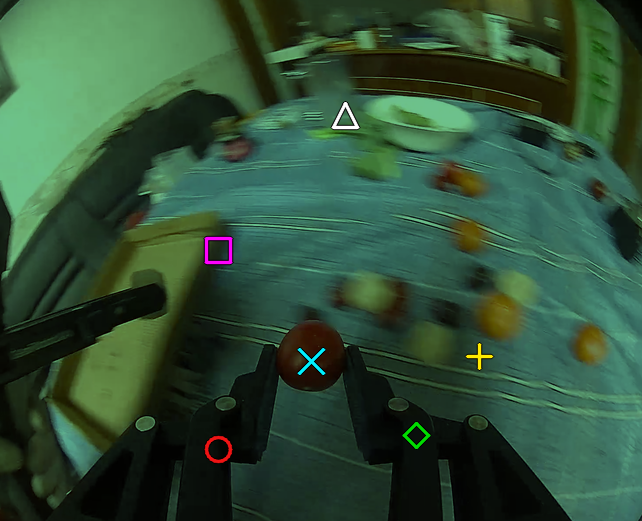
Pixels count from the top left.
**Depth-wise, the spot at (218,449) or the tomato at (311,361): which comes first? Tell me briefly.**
It looks like the spot at (218,449) is nearer.

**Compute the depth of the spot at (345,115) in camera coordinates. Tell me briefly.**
Approximately 428 mm.

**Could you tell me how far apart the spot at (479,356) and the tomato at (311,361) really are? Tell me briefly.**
roughly 148 mm

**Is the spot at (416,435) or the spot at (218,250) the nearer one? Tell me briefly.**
That would be the spot at (416,435).

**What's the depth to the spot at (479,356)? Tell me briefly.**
About 172 mm.

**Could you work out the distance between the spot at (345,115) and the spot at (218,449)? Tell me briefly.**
Straight line: 490 mm.

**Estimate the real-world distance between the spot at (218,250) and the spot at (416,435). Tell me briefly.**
Approximately 307 mm.

